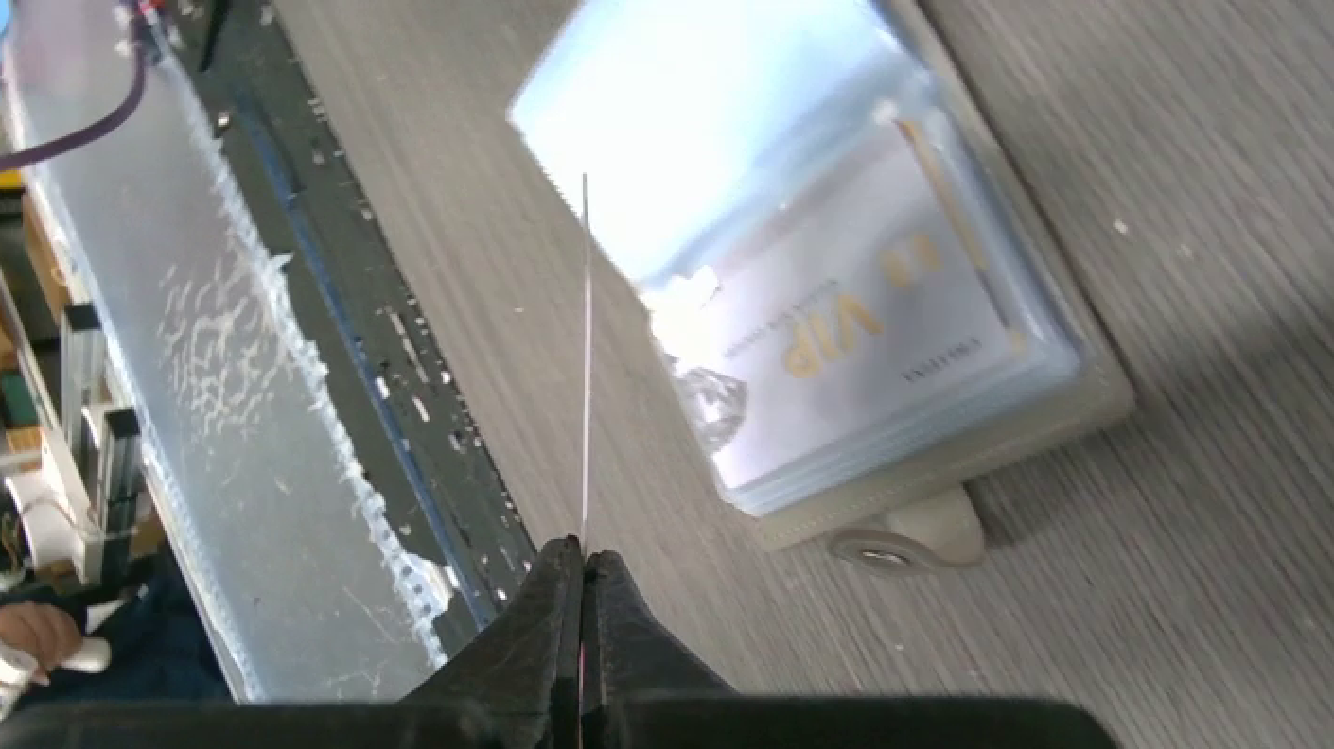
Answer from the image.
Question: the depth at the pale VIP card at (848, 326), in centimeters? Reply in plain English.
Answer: The z-distance from the camera to the pale VIP card at (848, 326) is 18.3 centimeters.

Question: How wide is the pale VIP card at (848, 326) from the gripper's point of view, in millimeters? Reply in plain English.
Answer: The pale VIP card at (848, 326) is roughly 54 millimeters across.

